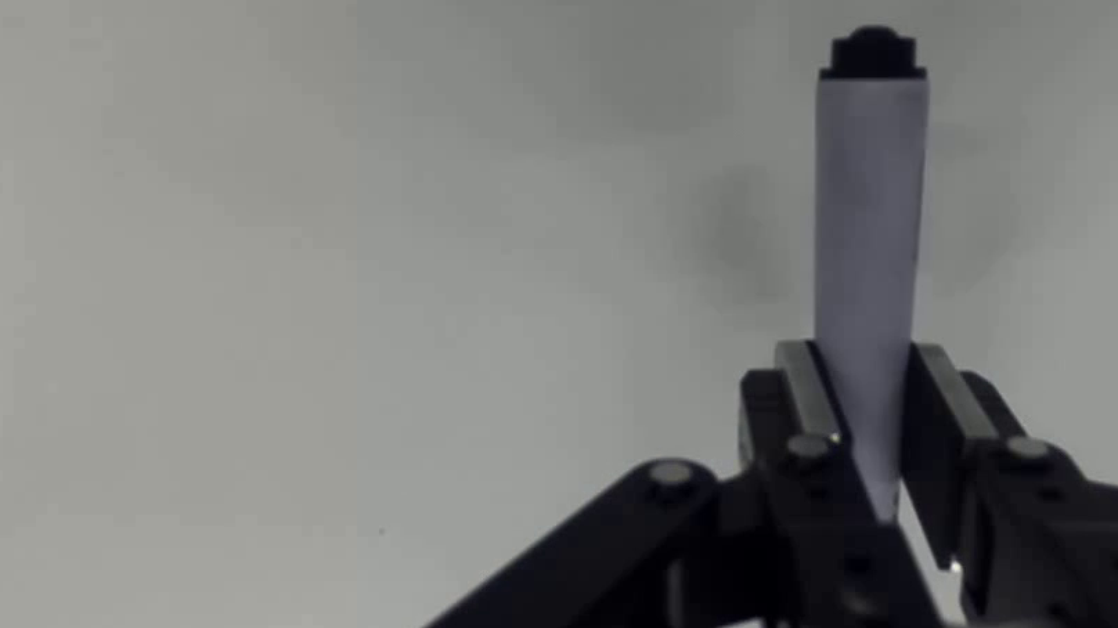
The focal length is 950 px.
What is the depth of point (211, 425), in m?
0.198
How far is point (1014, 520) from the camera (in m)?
0.113
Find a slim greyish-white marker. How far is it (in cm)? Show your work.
Position in the image: (871, 83)
Edge pixels: (815, 273), (915, 274)
Size in the image = √((915 - 815)² + (274 - 273)²) = 100 px
Physical size ≈ 1.6 cm
Depth = focal length · physical size / size in the image = 950 · 1.6 / 100 = 15.2 cm
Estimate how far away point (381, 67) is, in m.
0.179
